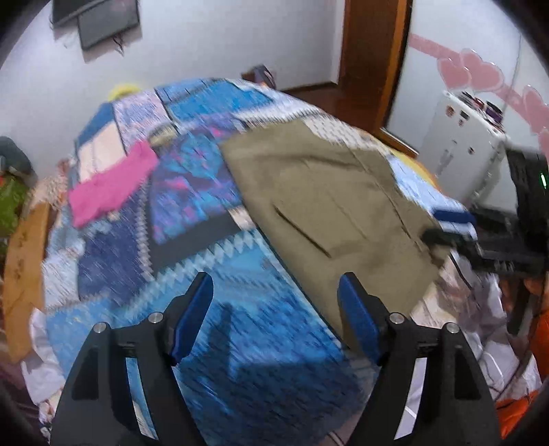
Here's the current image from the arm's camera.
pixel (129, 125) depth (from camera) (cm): 47.7
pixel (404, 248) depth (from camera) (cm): 16.8
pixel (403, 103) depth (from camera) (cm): 103.8
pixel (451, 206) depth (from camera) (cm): 27.1
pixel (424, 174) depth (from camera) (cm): 34.7
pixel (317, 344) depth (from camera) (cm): 12.2
